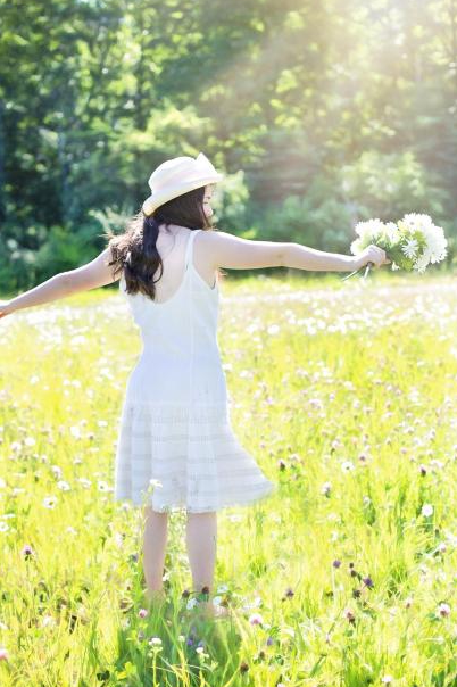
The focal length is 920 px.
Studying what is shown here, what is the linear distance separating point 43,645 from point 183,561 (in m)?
1.20

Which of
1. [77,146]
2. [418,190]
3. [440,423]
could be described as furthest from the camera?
[77,146]

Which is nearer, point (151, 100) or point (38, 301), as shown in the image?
point (38, 301)

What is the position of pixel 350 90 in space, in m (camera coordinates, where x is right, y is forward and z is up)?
(4.19, 31.41, 8.68)

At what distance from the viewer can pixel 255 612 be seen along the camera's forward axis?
134 inches

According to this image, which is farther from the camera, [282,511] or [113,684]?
[282,511]

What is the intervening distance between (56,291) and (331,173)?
75.6ft

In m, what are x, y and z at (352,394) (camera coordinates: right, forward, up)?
(0.93, 6.82, -0.38)

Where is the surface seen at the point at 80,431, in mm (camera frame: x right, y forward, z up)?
(-950, 5857, -564)

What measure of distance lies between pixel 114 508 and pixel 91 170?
20.9m

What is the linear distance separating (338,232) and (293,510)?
18392 millimetres

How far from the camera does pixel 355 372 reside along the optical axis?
24.4ft

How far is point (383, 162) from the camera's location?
2419cm

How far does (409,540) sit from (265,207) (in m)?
22.1

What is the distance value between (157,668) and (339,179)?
22.5 metres

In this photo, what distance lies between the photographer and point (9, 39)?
1969cm

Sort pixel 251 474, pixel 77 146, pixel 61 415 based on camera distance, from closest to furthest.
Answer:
pixel 251 474 < pixel 61 415 < pixel 77 146

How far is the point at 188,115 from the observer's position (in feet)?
81.4

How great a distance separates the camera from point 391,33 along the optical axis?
32.2m

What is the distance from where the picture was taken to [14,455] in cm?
539

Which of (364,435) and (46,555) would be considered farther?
(364,435)

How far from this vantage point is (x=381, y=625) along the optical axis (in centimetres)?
318

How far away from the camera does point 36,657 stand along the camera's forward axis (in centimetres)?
294
